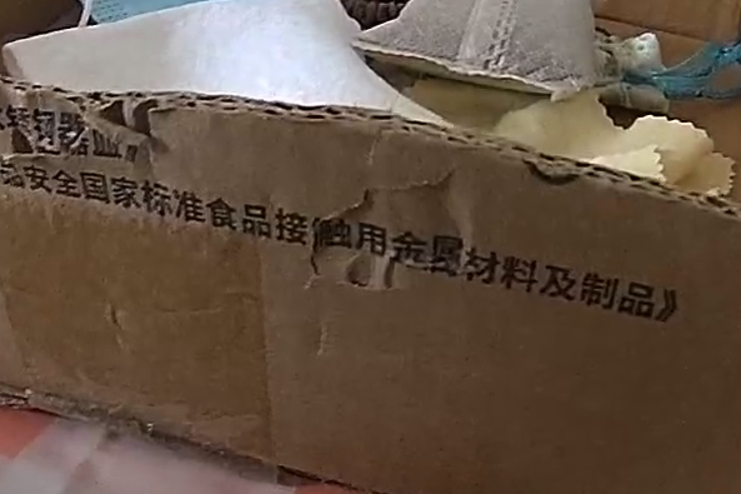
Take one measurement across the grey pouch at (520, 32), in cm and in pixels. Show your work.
Physical size: about 5.4 cm
Endpoints: (401, 12), (596, 45)
Size in the image = sqrt((596 - 401)^2 + (45 - 12)^2) = 198 px
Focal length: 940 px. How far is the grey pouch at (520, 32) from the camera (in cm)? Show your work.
Depth = focal length * physical size / size in the image = 940 * 5.4 / 198 = 25.6 cm
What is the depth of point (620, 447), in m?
0.145
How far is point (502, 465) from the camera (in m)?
0.155
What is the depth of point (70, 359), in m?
0.171
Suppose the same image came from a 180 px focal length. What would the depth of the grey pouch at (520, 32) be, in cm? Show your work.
Depth = focal length * physical size / size in the image = 180 * 5.4 / 198 = 4.9 cm
